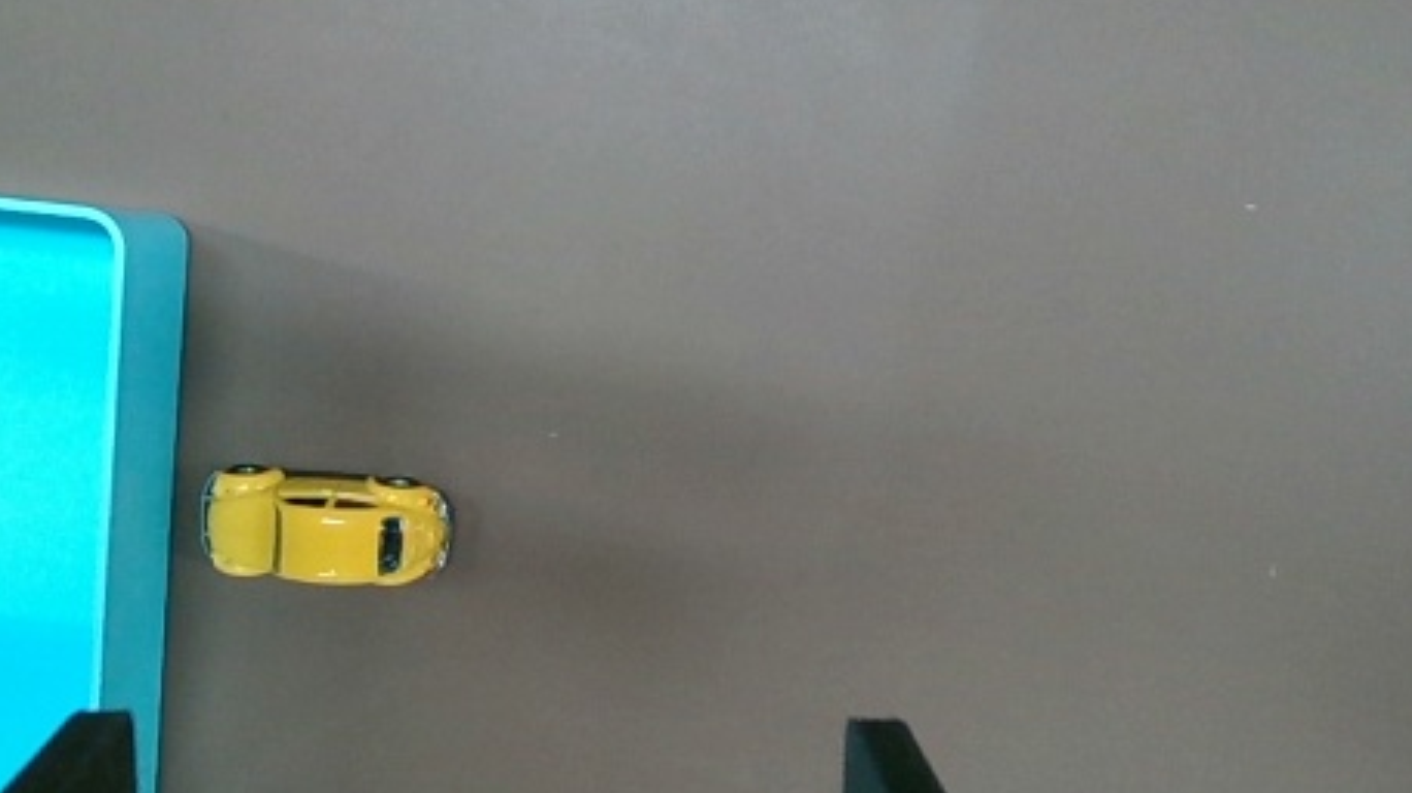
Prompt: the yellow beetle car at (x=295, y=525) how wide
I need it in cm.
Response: About 4.7 cm.

